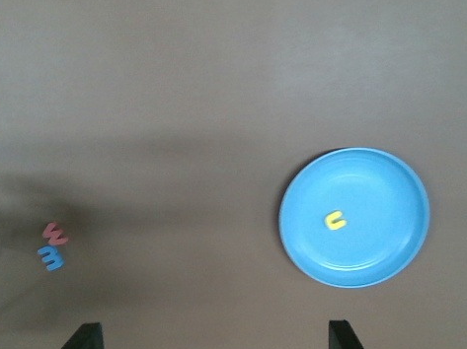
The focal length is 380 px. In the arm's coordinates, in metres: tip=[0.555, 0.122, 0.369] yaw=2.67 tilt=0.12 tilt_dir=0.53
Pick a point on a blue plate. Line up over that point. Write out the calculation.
Blue plate: pixel (354, 213)
Going straight down, the gripper lands at: (249, 172)
Error right in the image ≈ 0.146 m
Error up in the image ≈ -0.057 m
Image right, in the arm's axes = (cos(yaw), sin(yaw)) = (cos(2.67), sin(2.67)) = (-0.891, 0.454)
Image up, in the arm's axes = (-sin(yaw), cos(yaw)) = (-0.454, -0.891)
Move = error right · image right + error up · image up = 0.146 · (-0.891, 0.454) + (-0.057) · (-0.454, -0.891) = (-0.104, 0.117) m
Target = tip + move = (0.555, 0.122) + (-0.104, 0.117) = (0.451, 0.239) m
Length of the move = √((-0.104)² + 0.117²) = 0.157 m
Lined up to begin with (within 0.02 m)? 0.157 ≥ 0.02, so no
